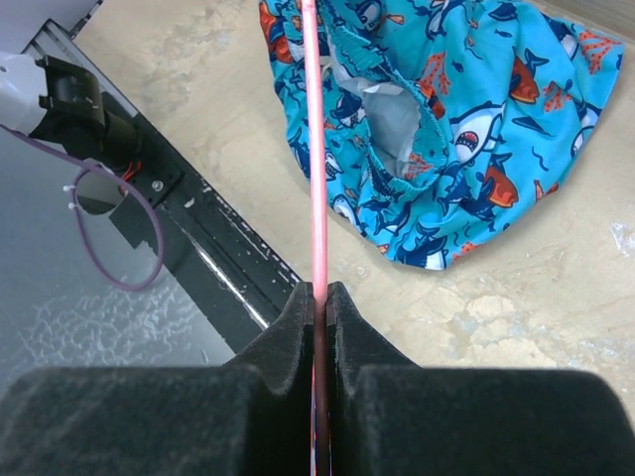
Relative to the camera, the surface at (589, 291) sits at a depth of 15.4in.
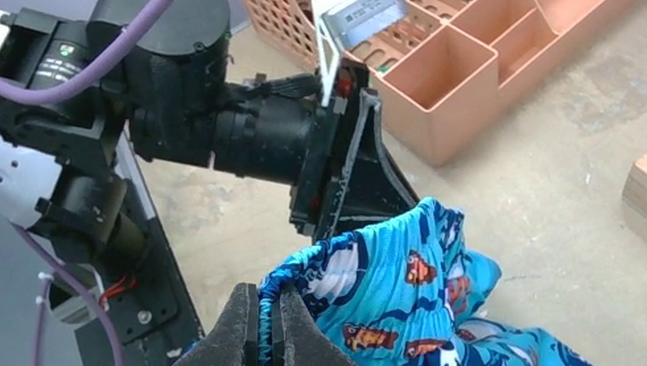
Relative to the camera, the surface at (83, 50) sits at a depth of 13.1in.
